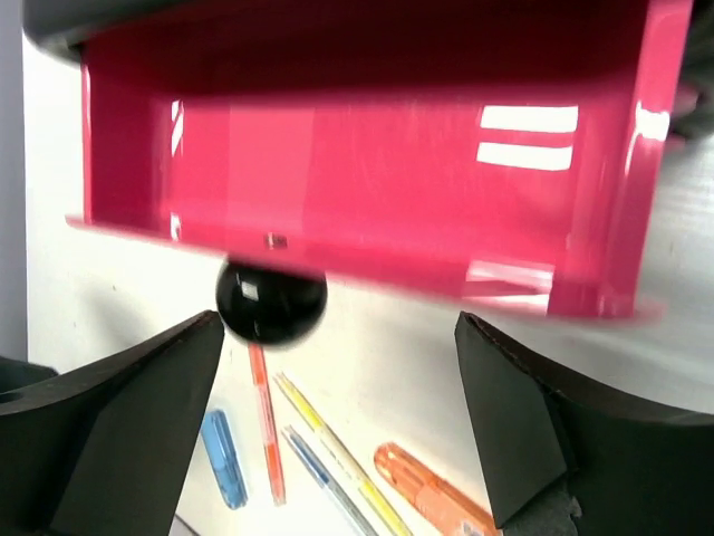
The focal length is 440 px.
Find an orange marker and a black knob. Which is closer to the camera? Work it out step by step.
Orange marker: at (447, 508), depth ≈ 25.5 cm
Black knob: at (269, 307), depth ≈ 11.3 cm
Depths: 11.3 < 25.5
Answer: black knob
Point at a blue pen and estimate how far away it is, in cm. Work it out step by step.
Pixel: (214, 429)
Endpoints: (210, 412), (236, 508)
Span in pixels = √((236 - 210)² + (508 - 412)²) = 99 px
Physical span ≈ 8.5 cm
Depth = focal length × physical span / span in pixels = 440 × 8.5 / 99 = 37.8 cm
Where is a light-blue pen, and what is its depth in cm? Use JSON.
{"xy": [301, 449], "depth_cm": 33.2}
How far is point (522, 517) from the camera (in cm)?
9.4
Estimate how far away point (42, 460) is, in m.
0.065
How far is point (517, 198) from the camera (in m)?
0.099
